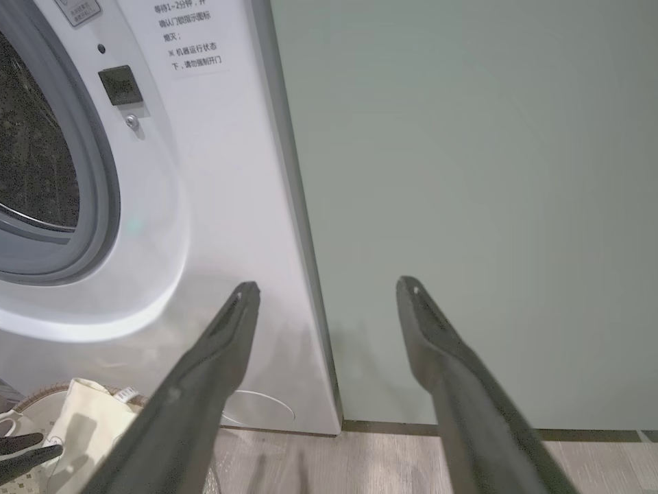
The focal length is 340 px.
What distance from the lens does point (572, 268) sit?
0.788 ft

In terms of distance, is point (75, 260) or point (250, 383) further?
point (250, 383)

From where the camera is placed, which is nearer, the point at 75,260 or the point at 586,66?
the point at 586,66

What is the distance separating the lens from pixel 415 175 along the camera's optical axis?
0.208 metres

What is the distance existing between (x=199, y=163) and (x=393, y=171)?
126 mm

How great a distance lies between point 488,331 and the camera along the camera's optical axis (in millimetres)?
292

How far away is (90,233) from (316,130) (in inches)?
9.27

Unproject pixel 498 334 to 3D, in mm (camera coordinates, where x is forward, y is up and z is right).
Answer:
(293, -77, 148)

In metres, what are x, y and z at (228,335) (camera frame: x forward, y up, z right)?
(0.080, -0.021, -0.024)

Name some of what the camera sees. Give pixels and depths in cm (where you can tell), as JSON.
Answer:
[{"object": "grey rubber ring", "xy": [91, 172]}, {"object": "washing machine", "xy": [214, 172], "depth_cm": 22.1}]

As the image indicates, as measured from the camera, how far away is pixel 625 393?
0.334 meters

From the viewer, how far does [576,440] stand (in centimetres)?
46.2

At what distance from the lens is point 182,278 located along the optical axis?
29.2 centimetres

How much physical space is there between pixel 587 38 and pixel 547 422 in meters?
0.405

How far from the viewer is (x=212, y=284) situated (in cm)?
29.1

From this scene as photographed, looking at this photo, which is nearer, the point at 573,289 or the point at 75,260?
the point at 573,289

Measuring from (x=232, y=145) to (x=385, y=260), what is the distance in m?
0.134

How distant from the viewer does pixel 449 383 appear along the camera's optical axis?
2.83 inches
